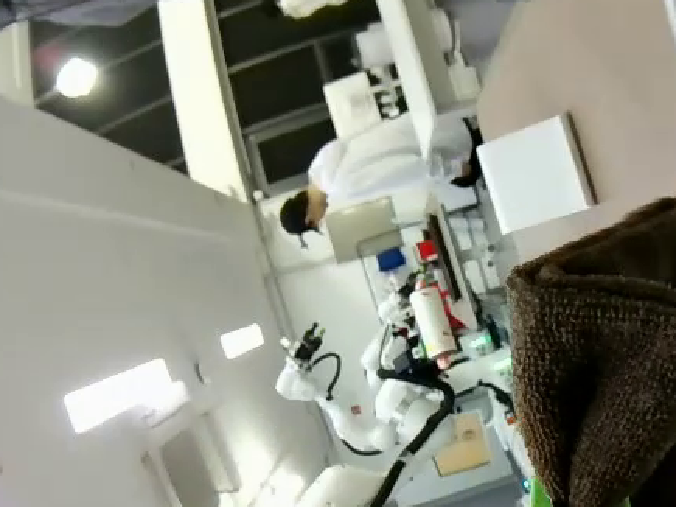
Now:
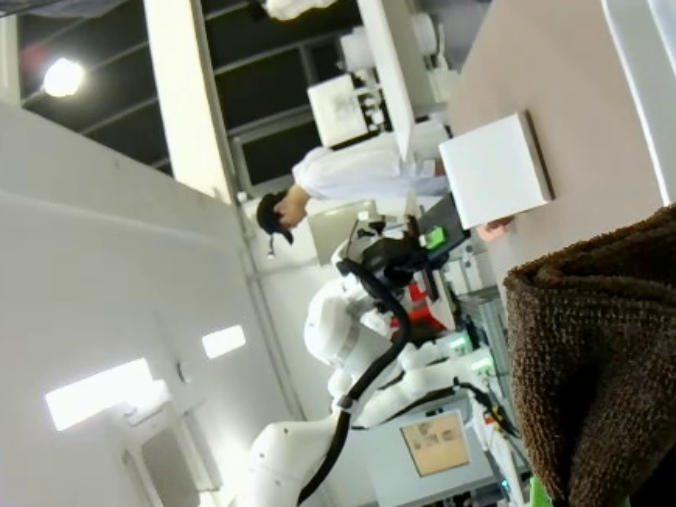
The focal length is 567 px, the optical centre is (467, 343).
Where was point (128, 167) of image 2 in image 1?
[142, 166]
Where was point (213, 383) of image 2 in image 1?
[233, 383]
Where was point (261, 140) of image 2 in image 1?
[277, 138]
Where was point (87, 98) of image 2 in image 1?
[101, 98]
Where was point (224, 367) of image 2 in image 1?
[243, 367]
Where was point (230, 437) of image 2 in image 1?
[250, 438]
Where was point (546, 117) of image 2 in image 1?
[589, 121]
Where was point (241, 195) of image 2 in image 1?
[257, 193]
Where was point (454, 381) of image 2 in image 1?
[478, 382]
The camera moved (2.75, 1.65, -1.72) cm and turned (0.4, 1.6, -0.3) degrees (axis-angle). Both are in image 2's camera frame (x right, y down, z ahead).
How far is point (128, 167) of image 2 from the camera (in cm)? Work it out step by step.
In image 1: (142, 166)
Lens distortion: too large to triangulate
Depth by eye ≈ 326.5 cm
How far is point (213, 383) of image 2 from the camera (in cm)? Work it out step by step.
In image 1: (233, 383)
Lens distortion: too large to triangulate
Depth by eye ≈ 383.6 cm
